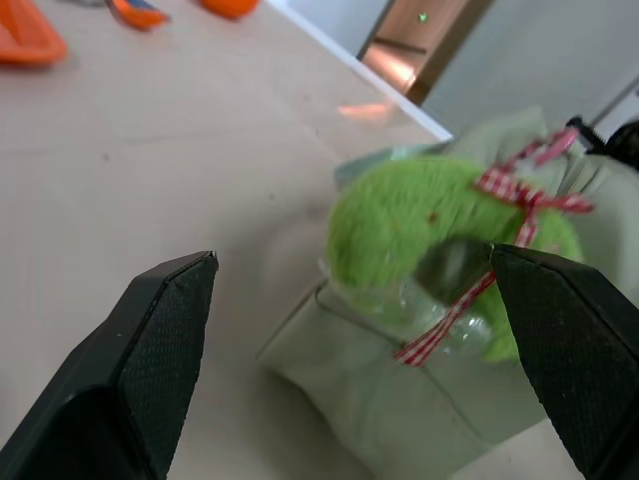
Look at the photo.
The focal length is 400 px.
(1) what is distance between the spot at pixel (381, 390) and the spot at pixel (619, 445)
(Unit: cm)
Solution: 10.6
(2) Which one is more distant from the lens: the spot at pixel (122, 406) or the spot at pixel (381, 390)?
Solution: spot at pixel (381, 390)
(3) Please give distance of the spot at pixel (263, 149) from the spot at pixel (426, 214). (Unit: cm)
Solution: 26.9
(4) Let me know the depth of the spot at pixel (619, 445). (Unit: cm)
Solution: 6.1
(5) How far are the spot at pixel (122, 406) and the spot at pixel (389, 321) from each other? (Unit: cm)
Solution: 8.2
